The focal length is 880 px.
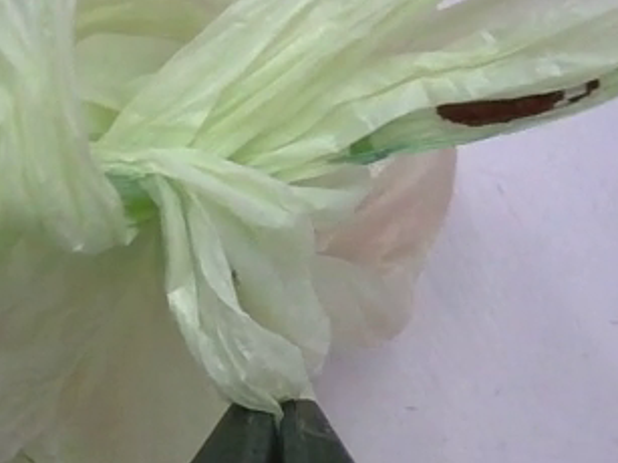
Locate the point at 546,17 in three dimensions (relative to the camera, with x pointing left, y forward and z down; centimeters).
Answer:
(-3.6, 13.7, -3.2)

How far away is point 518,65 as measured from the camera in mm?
138

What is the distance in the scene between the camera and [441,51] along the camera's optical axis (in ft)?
0.45

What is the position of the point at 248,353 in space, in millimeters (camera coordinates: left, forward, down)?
(9, 132, 19)

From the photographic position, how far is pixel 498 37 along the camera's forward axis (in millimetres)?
138

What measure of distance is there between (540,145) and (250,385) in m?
0.30

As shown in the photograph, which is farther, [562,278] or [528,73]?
[562,278]

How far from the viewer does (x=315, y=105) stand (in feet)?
0.46

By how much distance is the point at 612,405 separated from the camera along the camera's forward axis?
368mm

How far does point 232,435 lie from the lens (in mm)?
120

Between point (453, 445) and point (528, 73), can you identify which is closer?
point (528, 73)

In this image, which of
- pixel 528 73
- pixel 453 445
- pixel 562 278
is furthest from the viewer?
pixel 562 278

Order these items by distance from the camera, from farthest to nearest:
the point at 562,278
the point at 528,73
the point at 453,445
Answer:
the point at 562,278, the point at 453,445, the point at 528,73

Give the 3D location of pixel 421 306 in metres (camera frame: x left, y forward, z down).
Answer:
(-0.046, 0.362, 0.032)

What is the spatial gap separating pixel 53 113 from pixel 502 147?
28.9cm

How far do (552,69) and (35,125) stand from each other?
0.08m

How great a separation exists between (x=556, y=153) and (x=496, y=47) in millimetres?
282

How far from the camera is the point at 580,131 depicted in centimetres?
41.5

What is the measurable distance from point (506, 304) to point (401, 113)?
25.2 centimetres

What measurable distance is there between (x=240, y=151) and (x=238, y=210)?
0.01 m

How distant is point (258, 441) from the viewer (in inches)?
4.63

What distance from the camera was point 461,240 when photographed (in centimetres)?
37.7
